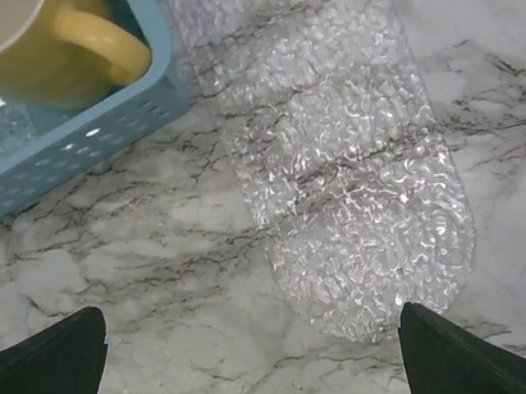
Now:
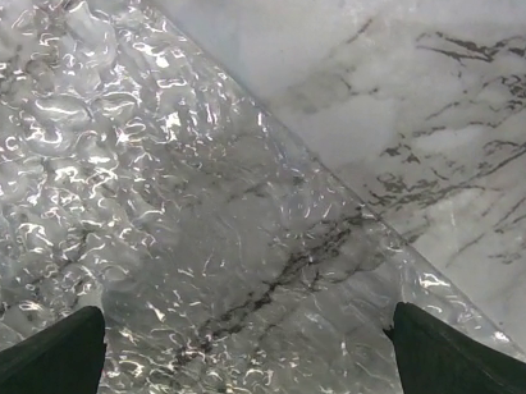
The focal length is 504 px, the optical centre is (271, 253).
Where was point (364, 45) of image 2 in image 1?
[460, 50]
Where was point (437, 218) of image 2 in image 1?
[470, 143]
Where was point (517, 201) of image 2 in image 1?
[512, 147]
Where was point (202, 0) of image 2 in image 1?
[396, 7]
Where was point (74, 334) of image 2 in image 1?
on the gripper
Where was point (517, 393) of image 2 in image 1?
on the gripper
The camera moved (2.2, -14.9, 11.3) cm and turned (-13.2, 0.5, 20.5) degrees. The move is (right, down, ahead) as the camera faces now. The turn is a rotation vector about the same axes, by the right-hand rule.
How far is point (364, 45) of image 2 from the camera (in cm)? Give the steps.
In image 1: (460, 50)
Lens distortion: small
Corrected for the turn = (460, 50) rotated by (13.2, -0.5, -20.5) degrees = (365, -163)
Disparity in y = -163 - 45 = -208 px
Pixels from centre = -163 - 253 = -416 px
Depth = (focal length * move down - pixels from centre * move ahead) / disparity = (504 * (-14.9) - (-416) * 11.3) / (-208) = (-7509.6 - (-4700.8)) / (-208) = -2808.8 / (-208) = 13.5 cm
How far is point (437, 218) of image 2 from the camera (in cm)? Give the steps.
In image 1: (470, 143)
Lens distortion: small
Corrected for the turn = (470, 143) rotated by (13.2, -0.5, -20.5) degrees = (407, -55)
Disparity in y = -55 - 218 = -273 px
Pixels from centre = -55 - 253 = -308 px
Depth = (focal length * move down - pixels from centre * move ahead) / disparity = (504 * (-14.9) - (-308) * 11.3) / (-273) = (-7509.6 - (-3480.4)) / (-273) = -4029.2 / (-273) = 14.8 cm
